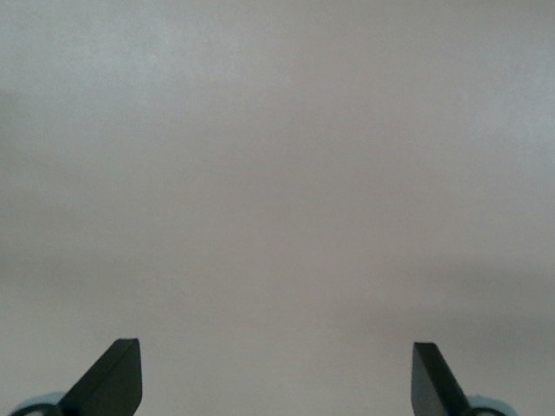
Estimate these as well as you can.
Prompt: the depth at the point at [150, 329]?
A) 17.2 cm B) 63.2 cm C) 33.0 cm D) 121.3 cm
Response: B)

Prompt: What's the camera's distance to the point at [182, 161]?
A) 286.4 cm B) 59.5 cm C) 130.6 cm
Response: B)

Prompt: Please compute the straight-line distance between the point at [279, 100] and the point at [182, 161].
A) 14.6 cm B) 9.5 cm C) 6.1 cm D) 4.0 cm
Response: A)

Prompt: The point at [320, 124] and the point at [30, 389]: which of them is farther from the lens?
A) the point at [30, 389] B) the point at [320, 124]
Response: A)

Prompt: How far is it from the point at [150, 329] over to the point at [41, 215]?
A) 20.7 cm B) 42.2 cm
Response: A)

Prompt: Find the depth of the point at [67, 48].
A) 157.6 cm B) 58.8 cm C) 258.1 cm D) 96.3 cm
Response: B)

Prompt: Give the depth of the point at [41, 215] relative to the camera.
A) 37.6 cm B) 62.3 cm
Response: B)

